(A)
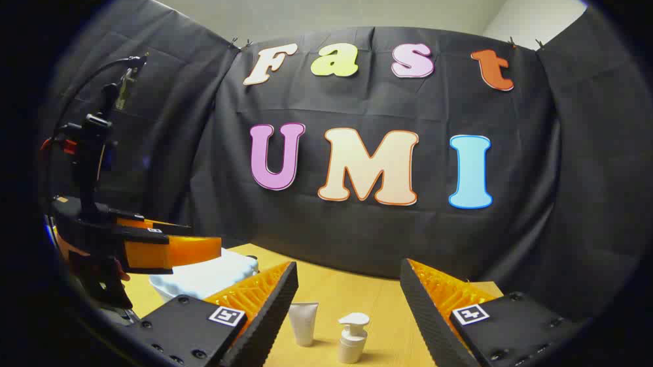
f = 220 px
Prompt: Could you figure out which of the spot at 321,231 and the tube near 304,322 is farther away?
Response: the spot at 321,231

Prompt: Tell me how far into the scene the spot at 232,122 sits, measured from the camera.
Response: roughly 95.6 centimeters

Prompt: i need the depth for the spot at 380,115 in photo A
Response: roughly 77.7 centimeters

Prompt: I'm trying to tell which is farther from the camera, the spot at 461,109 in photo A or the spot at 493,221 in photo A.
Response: the spot at 461,109 in photo A

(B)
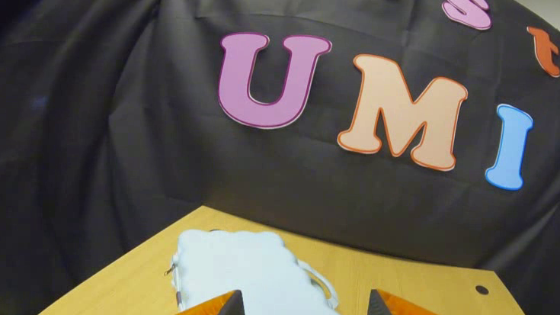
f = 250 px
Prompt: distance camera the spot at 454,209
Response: roughly 56.9 centimeters

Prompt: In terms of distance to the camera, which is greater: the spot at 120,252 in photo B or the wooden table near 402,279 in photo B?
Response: the spot at 120,252 in photo B

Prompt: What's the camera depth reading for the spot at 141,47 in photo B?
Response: roughly 71.9 centimeters

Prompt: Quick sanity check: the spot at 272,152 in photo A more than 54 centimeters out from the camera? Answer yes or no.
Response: yes

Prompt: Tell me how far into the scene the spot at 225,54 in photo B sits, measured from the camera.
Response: roughly 66.2 centimeters

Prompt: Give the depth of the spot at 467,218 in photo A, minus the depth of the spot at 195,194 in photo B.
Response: -20.2 centimeters

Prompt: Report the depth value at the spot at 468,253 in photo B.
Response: roughly 56.0 centimeters

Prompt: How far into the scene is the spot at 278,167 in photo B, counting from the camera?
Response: roughly 68.2 centimeters

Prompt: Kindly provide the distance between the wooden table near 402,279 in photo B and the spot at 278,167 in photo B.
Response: roughly 50.4 centimeters

